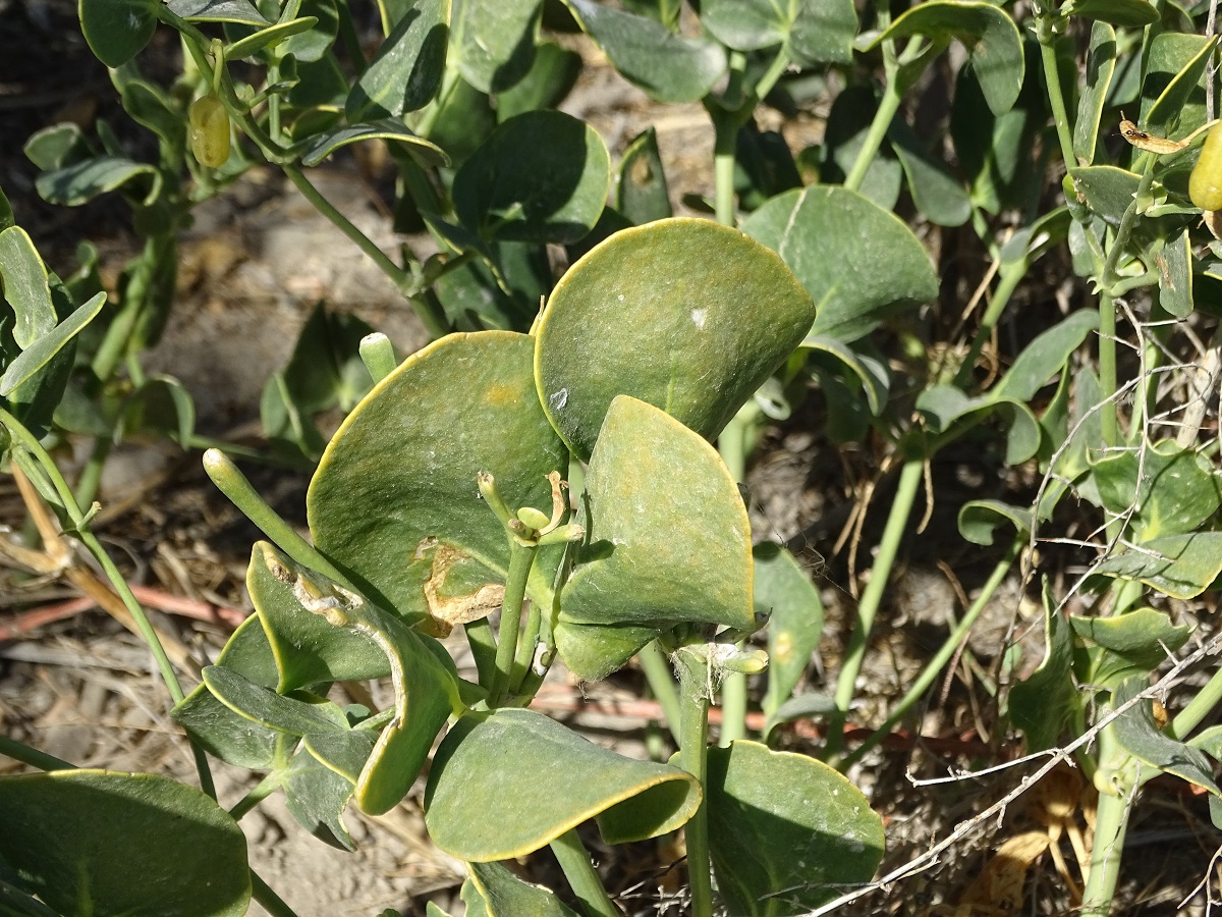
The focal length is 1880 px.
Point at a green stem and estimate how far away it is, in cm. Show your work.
Pixel: (874, 594)
Opposite edges: (827, 753), (918, 452)
Size in the image = sqrt((918 - 827)**2 + (753 - 452)**2) = 314 px
Real size ~ 6.6 cm
Distance = focal length * real size / size in the image = 1880 * 6.6 / 314 = 39.5 cm
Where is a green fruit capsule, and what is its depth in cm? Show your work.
Pixel: (209, 130)
Opposite edges: (206, 96), (213, 167)
Size in the image = sqrt((213 - 206)**2 + (167 - 96)**2) = 71 px
Real size ~ 1.3 cm
Distance = focal length * real size / size in the image = 1880 * 1.3 / 71 = 34.4 cm
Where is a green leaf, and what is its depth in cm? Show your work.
Pixel: (434, 473)
Opposite edges: (375, 598), (509, 334)
Size in the image = sqrt((509 - 375)**2 + (598 - 334)**2) = 296 px
Real size ~ 4.3 cm
Distance = focal length * real size / size in the image = 1880 * 4.3 / 296 = 27.3 cm
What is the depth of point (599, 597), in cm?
26.7
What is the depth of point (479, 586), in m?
0.292
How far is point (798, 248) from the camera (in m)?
0.364
